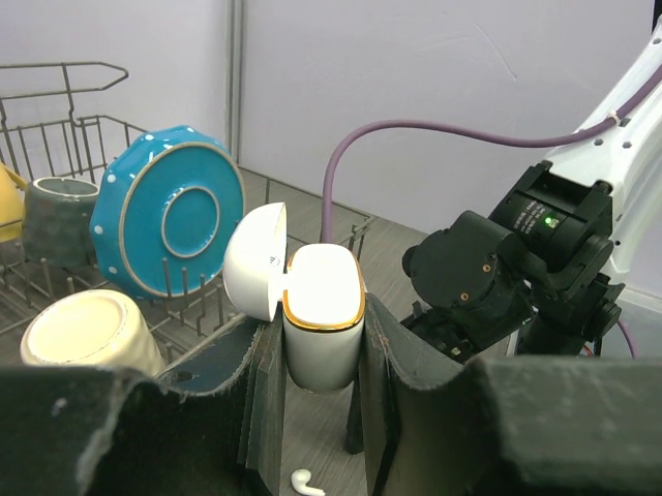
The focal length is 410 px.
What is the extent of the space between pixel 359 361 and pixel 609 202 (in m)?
0.258

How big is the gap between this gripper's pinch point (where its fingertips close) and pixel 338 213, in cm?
69.5

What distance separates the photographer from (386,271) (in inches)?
26.43

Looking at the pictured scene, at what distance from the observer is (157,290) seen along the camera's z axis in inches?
16.65

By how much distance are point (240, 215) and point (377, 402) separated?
1.466 ft

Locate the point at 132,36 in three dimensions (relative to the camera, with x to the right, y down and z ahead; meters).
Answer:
(-0.345, -0.370, 0.696)

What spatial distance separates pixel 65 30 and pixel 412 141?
60.3 cm

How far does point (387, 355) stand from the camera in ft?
0.280

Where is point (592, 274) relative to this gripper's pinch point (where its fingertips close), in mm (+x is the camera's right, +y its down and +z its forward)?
(193, -1, 143)

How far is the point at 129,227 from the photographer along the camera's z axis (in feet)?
1.237

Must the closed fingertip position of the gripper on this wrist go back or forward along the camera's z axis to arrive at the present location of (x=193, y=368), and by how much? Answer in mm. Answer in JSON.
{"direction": "back", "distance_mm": 72}

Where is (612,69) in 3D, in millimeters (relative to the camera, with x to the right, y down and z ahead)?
(430, -276, 614)

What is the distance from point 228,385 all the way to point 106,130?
79.0 centimetres

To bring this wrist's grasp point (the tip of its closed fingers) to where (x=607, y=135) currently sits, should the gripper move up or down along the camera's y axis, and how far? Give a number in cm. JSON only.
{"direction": "up", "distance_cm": 10.6}

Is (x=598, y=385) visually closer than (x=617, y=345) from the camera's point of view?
Yes

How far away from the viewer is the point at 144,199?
382 mm

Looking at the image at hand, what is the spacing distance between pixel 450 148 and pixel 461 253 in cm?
56.7

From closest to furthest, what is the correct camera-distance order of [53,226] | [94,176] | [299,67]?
1. [53,226]
2. [94,176]
3. [299,67]

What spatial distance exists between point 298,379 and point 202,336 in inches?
15.62

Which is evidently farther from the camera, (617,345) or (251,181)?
(251,181)

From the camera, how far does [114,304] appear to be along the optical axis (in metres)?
0.322

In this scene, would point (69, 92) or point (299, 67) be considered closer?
point (69, 92)

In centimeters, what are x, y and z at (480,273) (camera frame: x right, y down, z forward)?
(9.0, 1.4, 24.7)

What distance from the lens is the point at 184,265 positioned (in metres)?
0.447

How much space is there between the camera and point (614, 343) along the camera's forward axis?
0.579m

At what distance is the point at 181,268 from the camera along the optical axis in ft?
1.460

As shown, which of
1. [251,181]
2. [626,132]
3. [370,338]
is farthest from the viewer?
[251,181]
